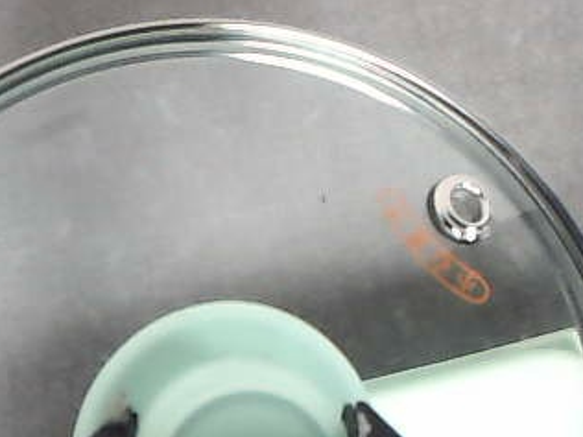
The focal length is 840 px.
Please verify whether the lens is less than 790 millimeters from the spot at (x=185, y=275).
Yes.
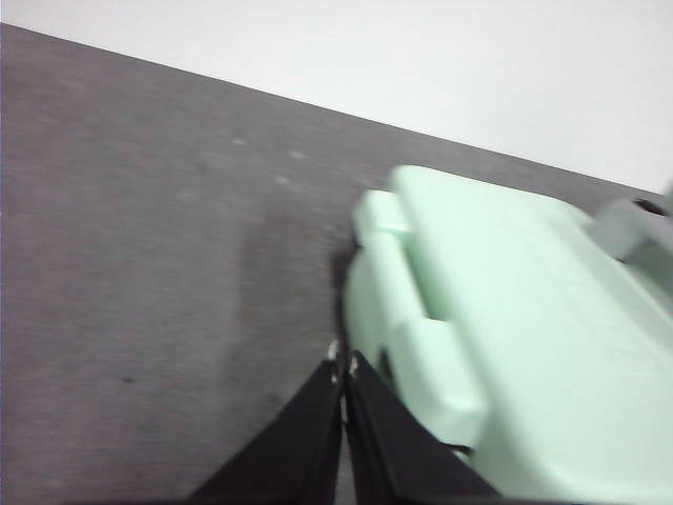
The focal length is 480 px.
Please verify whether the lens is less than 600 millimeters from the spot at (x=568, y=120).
No.
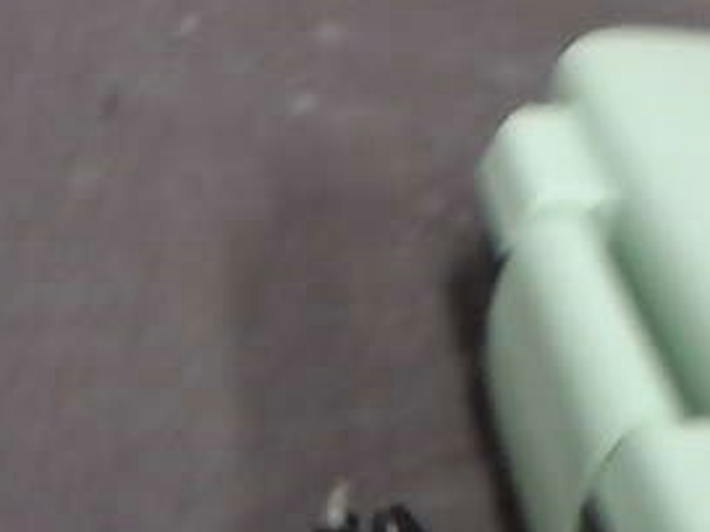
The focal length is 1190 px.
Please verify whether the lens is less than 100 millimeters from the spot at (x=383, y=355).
No.
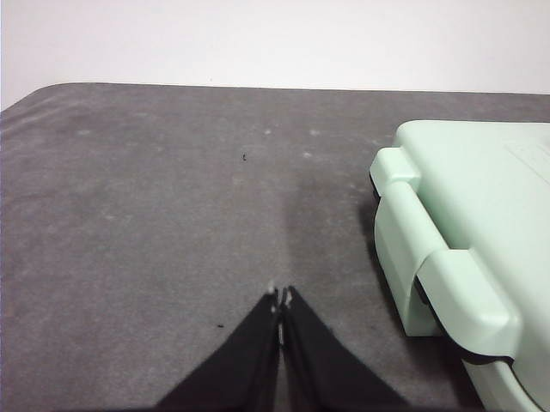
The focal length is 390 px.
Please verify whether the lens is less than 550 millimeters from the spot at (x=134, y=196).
Yes.
